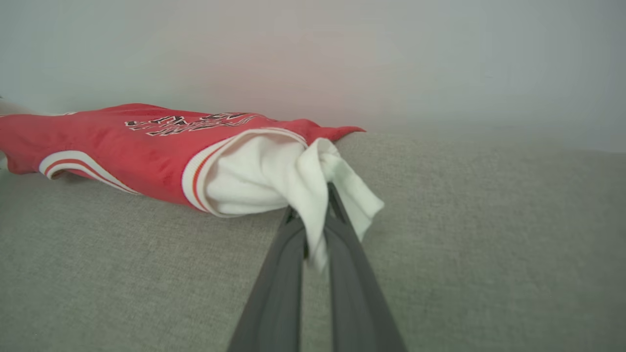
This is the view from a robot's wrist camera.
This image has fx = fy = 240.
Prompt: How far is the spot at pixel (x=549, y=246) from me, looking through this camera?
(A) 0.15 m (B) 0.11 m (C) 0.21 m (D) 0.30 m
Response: (A)

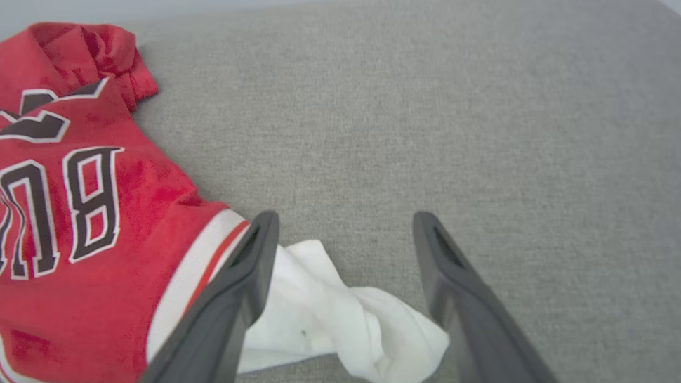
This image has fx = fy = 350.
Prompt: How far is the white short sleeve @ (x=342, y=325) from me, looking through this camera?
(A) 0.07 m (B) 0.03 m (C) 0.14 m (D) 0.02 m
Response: (C)

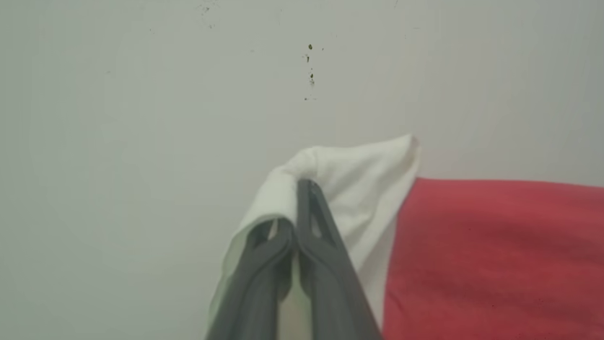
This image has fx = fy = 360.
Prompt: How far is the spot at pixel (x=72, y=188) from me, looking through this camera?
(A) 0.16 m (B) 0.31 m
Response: (B)

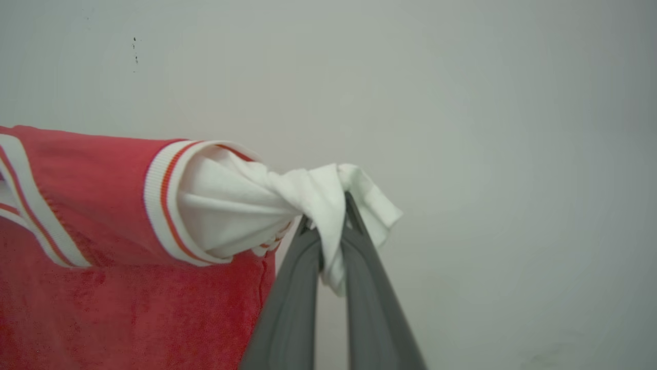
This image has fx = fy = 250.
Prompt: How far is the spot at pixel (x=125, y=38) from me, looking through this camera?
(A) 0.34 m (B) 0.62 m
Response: (A)

